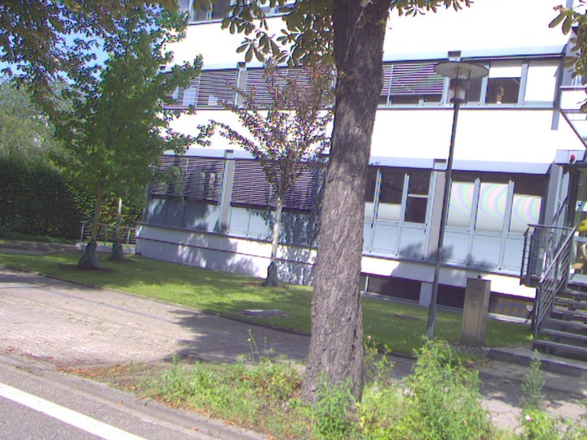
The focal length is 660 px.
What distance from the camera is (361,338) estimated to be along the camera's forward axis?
5759 millimetres

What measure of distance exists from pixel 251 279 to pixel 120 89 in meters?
6.26

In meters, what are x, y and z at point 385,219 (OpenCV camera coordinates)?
(2.78, -0.03, 19.51)

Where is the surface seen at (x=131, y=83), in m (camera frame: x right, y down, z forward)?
(-4.12, -3.37, 17.53)

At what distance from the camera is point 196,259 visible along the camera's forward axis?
24012mm

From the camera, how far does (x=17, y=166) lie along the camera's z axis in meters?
27.4

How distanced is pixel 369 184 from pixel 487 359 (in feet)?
17.7

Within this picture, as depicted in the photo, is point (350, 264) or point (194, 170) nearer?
point (350, 264)

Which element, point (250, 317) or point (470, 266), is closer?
point (250, 317)

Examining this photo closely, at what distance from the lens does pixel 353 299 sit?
18.5 ft

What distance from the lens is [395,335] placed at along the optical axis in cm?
1150

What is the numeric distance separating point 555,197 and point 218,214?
1187cm

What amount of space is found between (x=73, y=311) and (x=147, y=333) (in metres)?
1.70

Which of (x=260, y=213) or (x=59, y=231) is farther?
(x=59, y=231)

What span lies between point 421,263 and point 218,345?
34.7ft

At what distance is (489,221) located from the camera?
691 inches

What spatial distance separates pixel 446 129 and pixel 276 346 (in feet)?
36.3

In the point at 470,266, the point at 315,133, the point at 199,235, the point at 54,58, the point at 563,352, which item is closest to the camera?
the point at 563,352

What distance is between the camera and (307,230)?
21243 mm

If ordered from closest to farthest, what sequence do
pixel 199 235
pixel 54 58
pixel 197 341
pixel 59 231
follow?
pixel 197 341 < pixel 54 58 < pixel 199 235 < pixel 59 231

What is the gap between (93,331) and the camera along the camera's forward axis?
909 centimetres

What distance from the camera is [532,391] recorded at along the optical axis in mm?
8019

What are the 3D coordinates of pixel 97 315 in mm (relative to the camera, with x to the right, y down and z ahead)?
(-2967, 1417, 10312)
